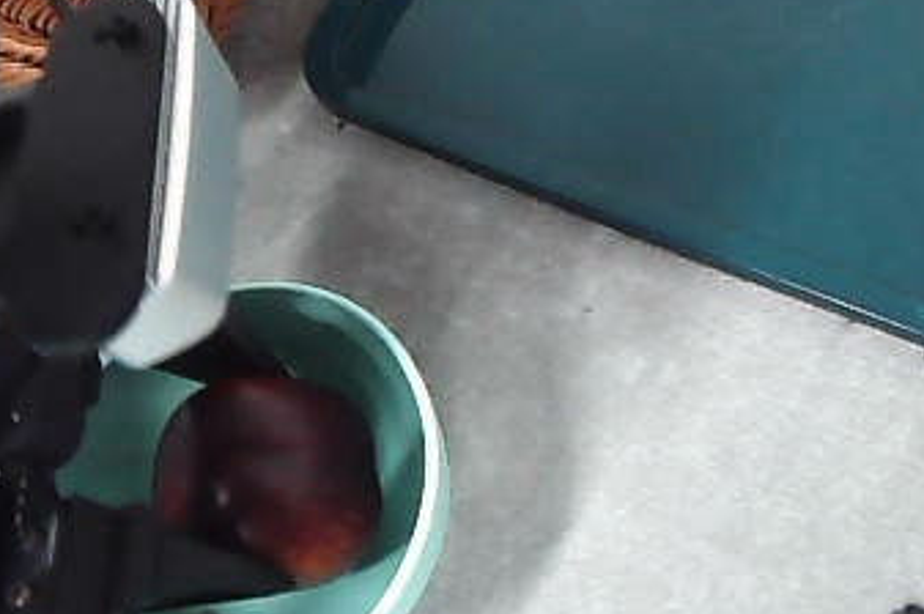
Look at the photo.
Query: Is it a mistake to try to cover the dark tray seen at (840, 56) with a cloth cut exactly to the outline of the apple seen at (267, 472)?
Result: yes
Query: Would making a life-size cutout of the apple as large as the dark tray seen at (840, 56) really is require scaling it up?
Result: yes
